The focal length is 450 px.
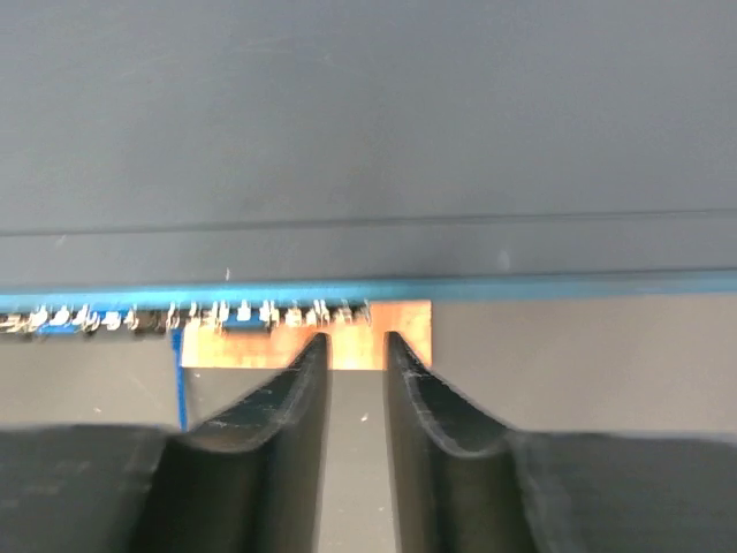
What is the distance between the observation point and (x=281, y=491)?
0.216 ft

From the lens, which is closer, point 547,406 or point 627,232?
point 627,232

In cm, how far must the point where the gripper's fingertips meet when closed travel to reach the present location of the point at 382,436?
27.6

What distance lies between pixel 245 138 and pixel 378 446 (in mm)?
334

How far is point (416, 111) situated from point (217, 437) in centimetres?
9.4

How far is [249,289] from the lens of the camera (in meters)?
0.12

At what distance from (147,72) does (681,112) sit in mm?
146

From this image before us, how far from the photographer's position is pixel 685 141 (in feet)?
0.39

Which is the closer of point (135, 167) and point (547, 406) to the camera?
point (135, 167)

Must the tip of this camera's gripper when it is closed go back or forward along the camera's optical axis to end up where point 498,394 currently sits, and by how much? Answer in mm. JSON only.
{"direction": "forward", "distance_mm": 256}

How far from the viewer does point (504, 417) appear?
402mm

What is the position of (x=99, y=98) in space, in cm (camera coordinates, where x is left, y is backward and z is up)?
(7.4, -12.3, 5.0)

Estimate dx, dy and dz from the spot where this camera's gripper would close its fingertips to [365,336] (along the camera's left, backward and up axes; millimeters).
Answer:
(-1, -255, -30)

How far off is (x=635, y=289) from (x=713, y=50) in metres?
0.07

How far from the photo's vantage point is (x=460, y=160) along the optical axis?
0.12 metres

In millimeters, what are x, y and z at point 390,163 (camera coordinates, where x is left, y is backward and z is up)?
(-6, -120, 31)

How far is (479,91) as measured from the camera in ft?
0.40

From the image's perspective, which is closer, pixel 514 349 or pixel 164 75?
pixel 164 75

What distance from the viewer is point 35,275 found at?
11.9 cm

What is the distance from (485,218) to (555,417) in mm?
345

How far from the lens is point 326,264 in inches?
4.65

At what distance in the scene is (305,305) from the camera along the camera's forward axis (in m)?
0.12

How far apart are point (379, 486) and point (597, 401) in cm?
21.0

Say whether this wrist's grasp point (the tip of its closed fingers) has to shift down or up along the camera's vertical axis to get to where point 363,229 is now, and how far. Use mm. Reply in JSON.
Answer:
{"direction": "up", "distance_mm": 33}

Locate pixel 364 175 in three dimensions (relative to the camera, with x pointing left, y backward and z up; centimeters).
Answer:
(0.1, -12.0, 2.8)
